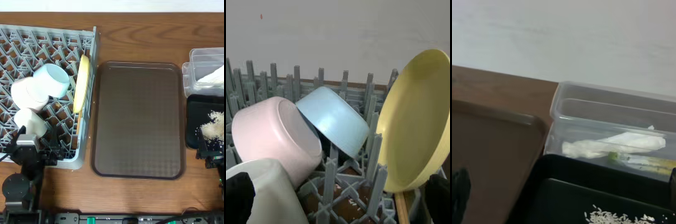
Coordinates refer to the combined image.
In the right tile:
The straight-line distance between the gripper tips and the black tray at x=568, y=181 is 8.5 inches.
